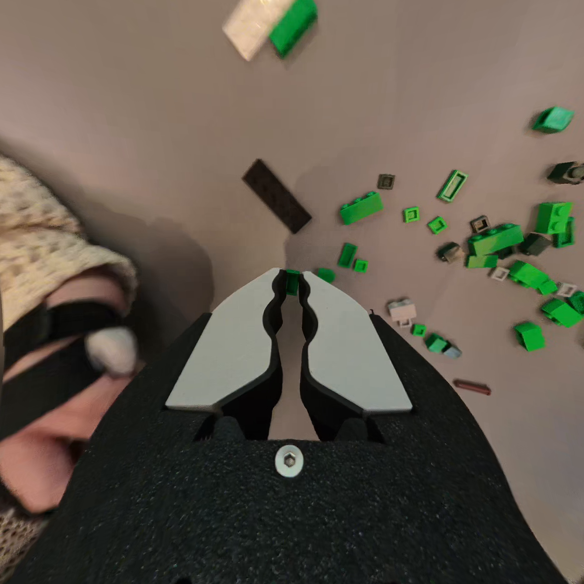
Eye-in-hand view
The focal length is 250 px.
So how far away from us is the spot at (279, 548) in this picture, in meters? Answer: 0.039 meters
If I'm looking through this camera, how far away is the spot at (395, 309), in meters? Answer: 0.167 meters
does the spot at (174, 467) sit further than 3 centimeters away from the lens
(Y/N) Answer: Y
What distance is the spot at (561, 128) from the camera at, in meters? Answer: 0.119 meters
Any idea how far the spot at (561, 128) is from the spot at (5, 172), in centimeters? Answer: 31.2 centimeters
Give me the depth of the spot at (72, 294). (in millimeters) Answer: 136 millimeters
